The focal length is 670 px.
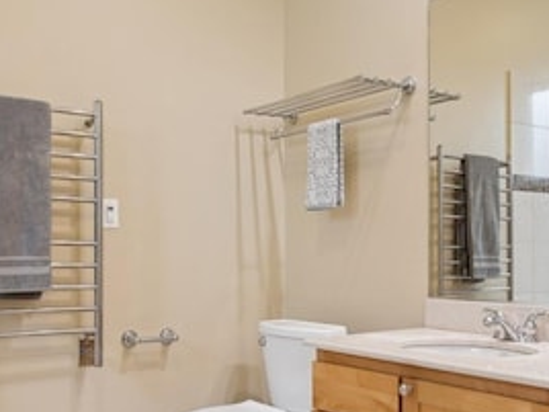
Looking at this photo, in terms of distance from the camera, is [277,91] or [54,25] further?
[277,91]

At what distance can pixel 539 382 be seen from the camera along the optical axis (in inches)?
56.3

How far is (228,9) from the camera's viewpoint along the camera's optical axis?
10.3 feet

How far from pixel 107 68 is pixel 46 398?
4.34 ft

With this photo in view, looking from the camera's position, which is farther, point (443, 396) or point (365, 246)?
point (365, 246)

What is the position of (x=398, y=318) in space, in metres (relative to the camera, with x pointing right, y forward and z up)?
(0.48, 2.56, -0.44)

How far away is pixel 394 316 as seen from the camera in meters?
2.58

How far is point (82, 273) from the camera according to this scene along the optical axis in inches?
103

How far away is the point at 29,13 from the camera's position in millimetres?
2578

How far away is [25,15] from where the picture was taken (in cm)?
257

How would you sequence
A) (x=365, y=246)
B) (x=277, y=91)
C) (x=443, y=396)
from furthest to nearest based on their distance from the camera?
(x=277, y=91) → (x=365, y=246) → (x=443, y=396)

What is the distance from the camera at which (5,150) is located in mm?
2358

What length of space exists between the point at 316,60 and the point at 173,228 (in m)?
0.99

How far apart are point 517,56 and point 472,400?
3.95 ft

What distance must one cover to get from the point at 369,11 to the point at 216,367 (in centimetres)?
165

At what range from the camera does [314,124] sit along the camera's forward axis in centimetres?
286

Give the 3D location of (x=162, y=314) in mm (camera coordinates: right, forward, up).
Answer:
(-474, 2803, -465)

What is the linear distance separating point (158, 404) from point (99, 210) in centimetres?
87

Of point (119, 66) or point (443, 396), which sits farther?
point (119, 66)

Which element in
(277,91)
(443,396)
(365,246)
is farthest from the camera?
(277,91)

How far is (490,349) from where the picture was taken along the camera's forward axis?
2.03m

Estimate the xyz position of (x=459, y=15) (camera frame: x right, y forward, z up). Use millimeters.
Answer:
(650, 2412, 660)

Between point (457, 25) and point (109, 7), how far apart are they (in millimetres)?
1371
